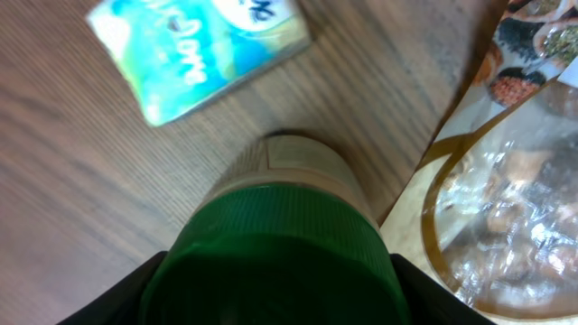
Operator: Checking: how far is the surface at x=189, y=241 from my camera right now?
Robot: 6.5 cm
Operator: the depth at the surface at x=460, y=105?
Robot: 12.2 cm
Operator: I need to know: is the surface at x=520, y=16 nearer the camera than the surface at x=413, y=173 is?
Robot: Yes
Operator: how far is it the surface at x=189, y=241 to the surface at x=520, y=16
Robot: 12.6 cm
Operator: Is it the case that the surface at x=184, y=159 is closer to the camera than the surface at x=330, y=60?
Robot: No
